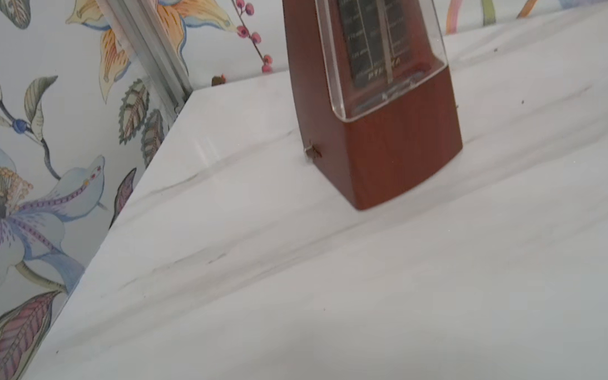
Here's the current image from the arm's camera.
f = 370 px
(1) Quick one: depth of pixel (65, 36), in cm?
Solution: 38.9 centimeters
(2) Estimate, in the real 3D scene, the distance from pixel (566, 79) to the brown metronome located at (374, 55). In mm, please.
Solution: 180 millimeters
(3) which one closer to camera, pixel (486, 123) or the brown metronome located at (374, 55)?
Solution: the brown metronome located at (374, 55)
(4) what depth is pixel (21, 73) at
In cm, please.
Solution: 34.0 centimeters
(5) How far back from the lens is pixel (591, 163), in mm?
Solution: 242 millimeters
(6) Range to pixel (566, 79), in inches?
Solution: 12.0 inches
